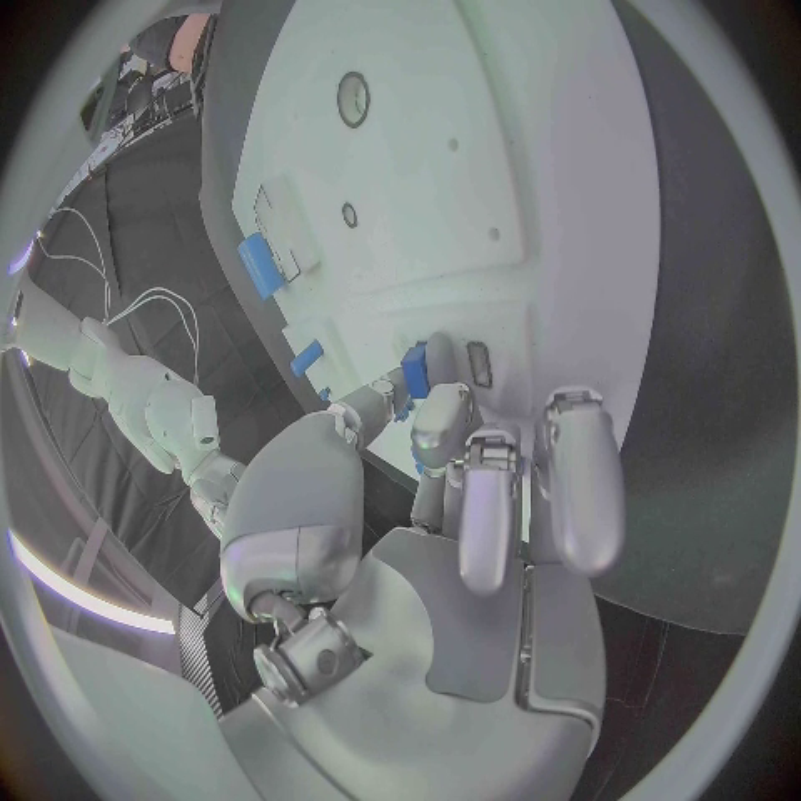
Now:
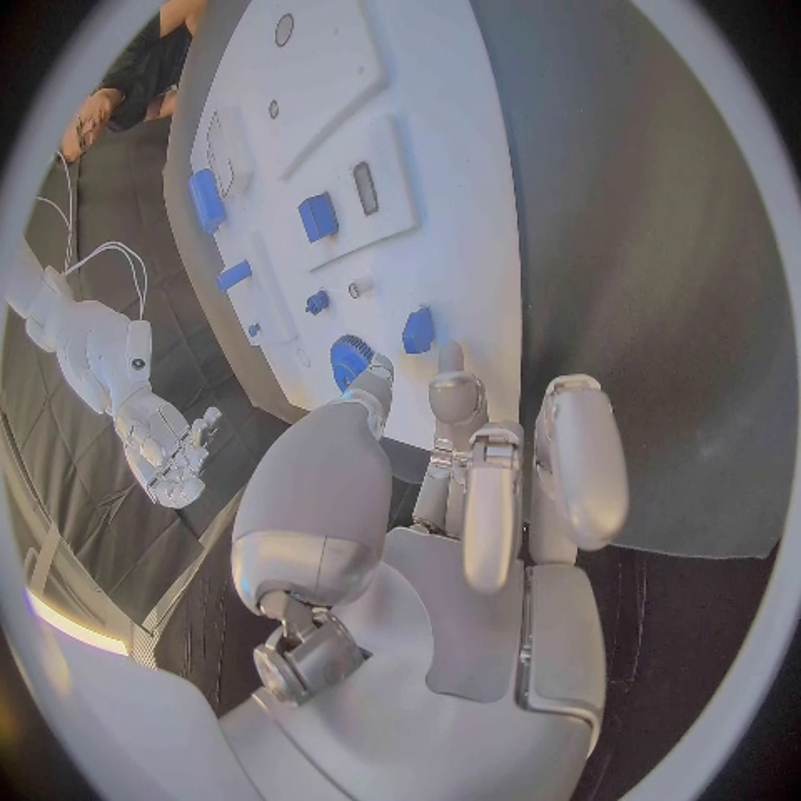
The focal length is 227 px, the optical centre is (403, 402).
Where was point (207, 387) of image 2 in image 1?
[259, 393]
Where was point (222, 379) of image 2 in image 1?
[274, 384]
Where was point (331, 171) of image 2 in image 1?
[436, 324]
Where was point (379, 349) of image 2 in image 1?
hidden
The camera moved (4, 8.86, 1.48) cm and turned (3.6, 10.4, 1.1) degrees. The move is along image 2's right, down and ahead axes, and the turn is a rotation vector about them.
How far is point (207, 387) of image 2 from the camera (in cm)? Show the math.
Same point in image 1: (259, 393)
Lens distortion: too large to triangulate
Estimated depth ≈ 81.9 cm
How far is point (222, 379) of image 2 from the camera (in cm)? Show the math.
Same point in image 1: (274, 384)
Lens distortion: too large to triangulate
Estimated depth ≈ 88.7 cm
